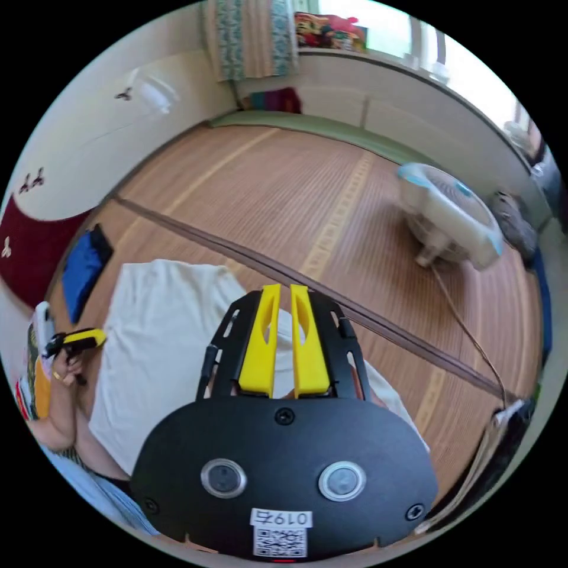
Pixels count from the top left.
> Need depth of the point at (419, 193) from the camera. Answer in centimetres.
Roughly 23.7 centimetres from the viewpoint.
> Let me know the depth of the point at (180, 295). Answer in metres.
The point at (180, 295) sits about 0.314 metres away.
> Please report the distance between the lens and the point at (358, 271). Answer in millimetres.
I'd estimate 338 millimetres.
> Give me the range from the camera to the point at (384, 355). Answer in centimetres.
It's 27.1 centimetres away.
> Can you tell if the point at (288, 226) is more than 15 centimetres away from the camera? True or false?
true
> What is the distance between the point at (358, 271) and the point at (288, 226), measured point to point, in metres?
Roughly 0.192 metres in a straight line.
